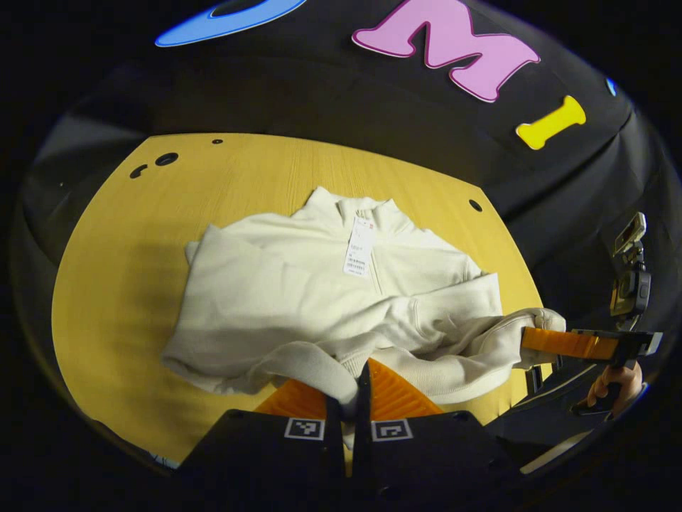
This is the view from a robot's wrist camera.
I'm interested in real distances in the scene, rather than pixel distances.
**Could you work out the distance between pixel [260, 102] and pixel [429, 109]? Roughly is fine. Tell me briefly.**
That's roughly 383 millimetres.

**How far is pixel [386, 403] to pixel [396, 163]? Roughly is fine. Tell me briefly.**
About 699 millimetres, straight-line.

**Depth of pixel [302, 190] from the viewer? Roughly is fine. Tell me briefly.**
449 millimetres, roughly.

